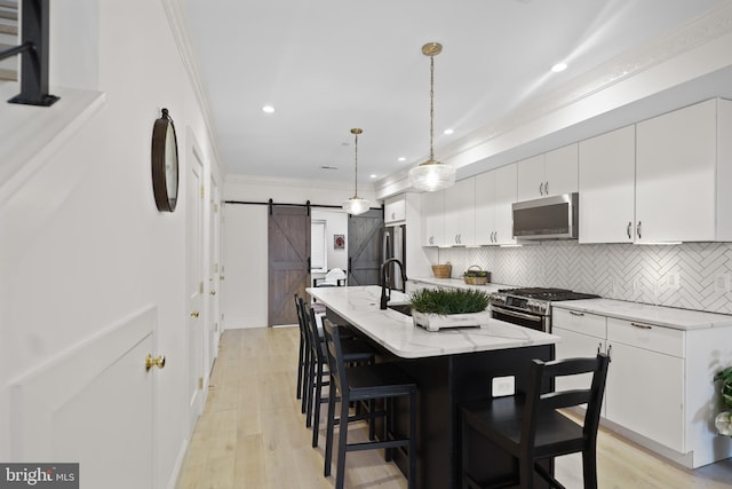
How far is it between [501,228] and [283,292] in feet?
13.0

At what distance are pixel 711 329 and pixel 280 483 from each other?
288cm

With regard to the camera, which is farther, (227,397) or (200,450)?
(227,397)

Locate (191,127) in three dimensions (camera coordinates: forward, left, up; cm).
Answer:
(263, 126, 84)

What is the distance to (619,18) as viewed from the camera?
2141 mm

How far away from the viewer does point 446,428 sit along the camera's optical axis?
175 centimetres

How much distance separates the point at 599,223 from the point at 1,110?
3723 millimetres

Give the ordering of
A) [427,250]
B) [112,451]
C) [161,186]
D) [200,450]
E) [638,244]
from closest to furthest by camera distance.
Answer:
[112,451]
[161,186]
[200,450]
[638,244]
[427,250]

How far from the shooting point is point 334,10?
211 centimetres

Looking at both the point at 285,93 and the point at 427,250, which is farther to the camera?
the point at 427,250

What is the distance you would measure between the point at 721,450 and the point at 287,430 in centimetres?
295

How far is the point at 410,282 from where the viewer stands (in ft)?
19.7

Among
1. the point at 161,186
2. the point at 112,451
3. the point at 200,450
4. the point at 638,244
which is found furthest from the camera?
the point at 638,244

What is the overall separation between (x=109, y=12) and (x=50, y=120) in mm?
681

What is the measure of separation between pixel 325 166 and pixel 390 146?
4.80ft

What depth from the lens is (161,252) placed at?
1816 mm

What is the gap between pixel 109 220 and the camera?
3.76 ft

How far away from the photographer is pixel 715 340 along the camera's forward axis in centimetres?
238

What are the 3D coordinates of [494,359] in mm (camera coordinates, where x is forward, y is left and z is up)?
(1809, -639, -568)

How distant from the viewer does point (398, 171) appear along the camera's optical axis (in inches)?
241

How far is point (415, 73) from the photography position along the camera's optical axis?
283 cm

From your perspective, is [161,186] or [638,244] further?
[638,244]

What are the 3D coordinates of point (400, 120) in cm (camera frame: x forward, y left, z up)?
(384, -37, 130)
